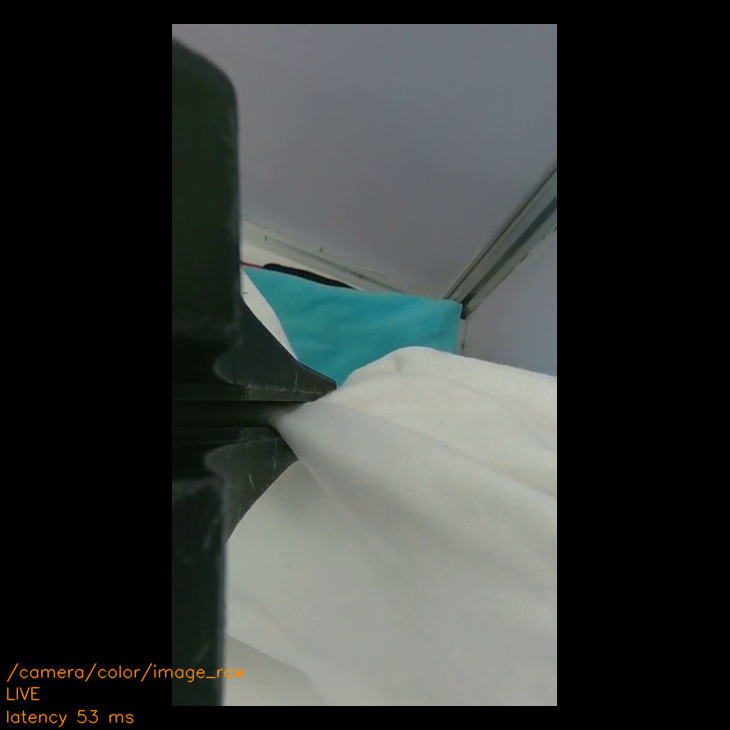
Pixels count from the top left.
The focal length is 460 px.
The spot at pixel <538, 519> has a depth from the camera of 103 mm.
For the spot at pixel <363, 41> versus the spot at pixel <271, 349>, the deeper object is the spot at pixel <363, 41>.
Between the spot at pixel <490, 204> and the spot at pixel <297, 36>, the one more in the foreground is the spot at pixel <297, 36>.
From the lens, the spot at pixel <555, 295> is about 392 mm away.
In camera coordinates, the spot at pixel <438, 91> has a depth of 385 mm.
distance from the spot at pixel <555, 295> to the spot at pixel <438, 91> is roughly 188 mm
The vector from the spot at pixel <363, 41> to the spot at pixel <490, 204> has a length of 176 mm.
